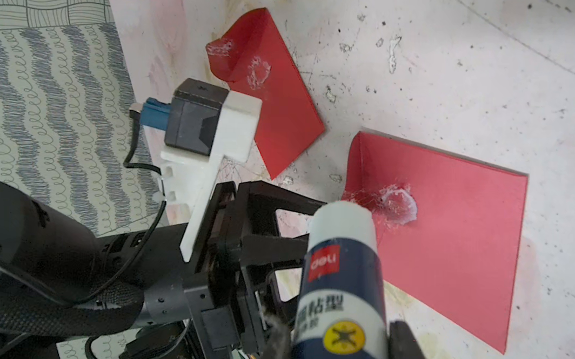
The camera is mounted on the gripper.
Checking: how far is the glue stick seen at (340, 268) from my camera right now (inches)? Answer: 3.9 inches, roughly.
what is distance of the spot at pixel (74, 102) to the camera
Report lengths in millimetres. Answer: The depth is 682 millimetres.
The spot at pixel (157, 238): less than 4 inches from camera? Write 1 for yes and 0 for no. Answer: 0
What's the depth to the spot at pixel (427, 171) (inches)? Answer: The depth is 8.5 inches.
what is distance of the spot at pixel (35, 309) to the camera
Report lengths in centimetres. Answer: It's about 19.7 centimetres away.
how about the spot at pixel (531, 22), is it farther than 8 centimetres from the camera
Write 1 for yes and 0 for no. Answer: 1
